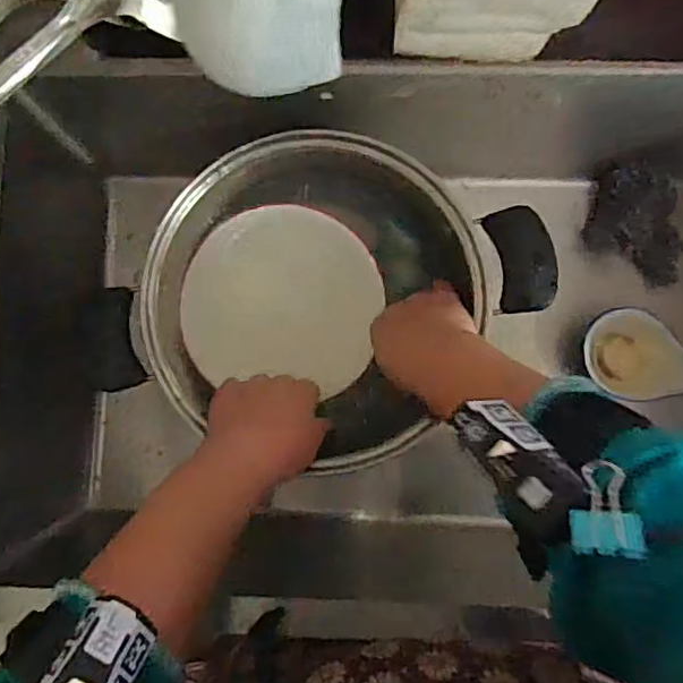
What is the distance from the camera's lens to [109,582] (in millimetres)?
336

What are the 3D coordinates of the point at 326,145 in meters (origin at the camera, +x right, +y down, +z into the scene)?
(-0.012, -0.151, 0.490)

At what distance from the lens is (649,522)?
0.914ft

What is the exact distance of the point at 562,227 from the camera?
63.8 centimetres

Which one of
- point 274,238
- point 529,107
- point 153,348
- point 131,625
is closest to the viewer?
point 131,625

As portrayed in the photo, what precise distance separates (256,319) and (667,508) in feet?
1.09

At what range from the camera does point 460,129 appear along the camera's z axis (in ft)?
2.04

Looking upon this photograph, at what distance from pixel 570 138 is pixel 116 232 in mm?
437

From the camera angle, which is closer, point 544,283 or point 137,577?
point 137,577

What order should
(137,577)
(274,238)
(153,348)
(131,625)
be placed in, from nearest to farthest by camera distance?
1. (131,625)
2. (137,577)
3. (153,348)
4. (274,238)

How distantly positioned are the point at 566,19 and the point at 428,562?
22.10 inches

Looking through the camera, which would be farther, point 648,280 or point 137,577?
point 648,280

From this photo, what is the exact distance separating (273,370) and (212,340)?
57 millimetres

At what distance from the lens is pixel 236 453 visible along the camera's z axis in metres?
0.40

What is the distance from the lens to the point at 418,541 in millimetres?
744

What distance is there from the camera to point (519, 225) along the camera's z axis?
0.48 metres

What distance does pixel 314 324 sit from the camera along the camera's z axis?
21.04 inches

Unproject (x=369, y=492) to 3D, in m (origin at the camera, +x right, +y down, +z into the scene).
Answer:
(0.030, 0.171, 0.754)

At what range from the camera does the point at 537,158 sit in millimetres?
623

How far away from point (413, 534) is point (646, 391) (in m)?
0.29

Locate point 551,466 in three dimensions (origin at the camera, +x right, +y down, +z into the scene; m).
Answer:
(0.091, 0.054, 0.296)

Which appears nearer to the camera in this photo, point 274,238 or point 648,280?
point 274,238
